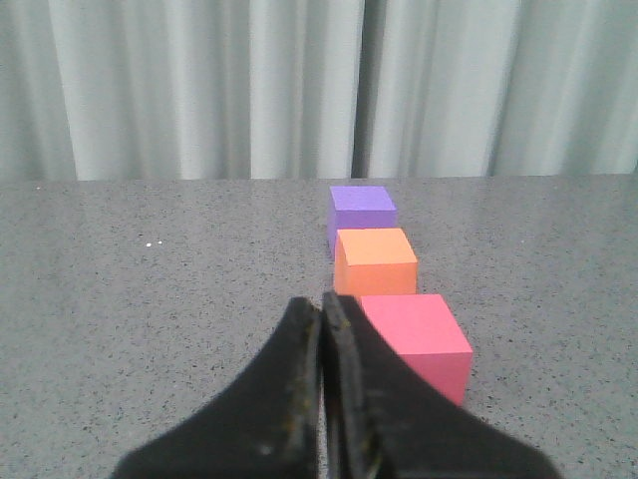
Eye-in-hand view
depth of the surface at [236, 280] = 46.8 centimeters
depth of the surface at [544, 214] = 62.8 centimeters
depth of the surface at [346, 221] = 48.9 centimeters
